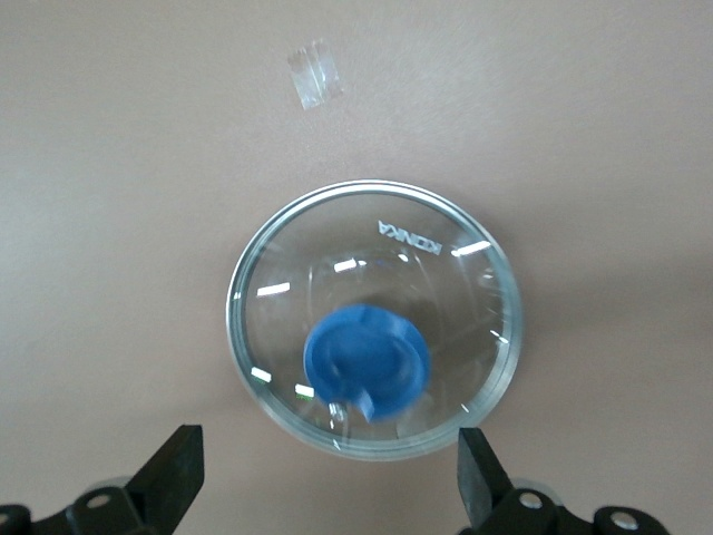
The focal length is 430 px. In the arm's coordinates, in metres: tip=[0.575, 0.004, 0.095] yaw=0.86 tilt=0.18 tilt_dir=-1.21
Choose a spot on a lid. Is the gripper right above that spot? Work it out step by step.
Lid: at (374, 314)
Spot straight below the gripper: (354, 346)
Error right in the image ~ 0.011 m
Error up in the image ~ 0.018 m
Image right, in the arm's axes = (cos(yaw), sin(yaw)) = (cos(0.86), sin(0.86)) = (0.652, 0.758)
Image up, in the arm's axes = (-sin(yaw), cos(yaw)) = (-0.758, 0.652)
Move = error right * image right + error up * image up = 0.011 * (0.652, 0.758) + 0.018 * (-0.758, 0.652) = (-0.006, 0.020) m
Target = tip + move = (0.575, 0.004) + (-0.006, 0.020) = (0.569, 0.024) m
Distance to move = sqrt((-0.006)**2 + 0.020**2) = 0.021 m
Lined up (within 0.02 m)? 0.021 >= 0.02, so no
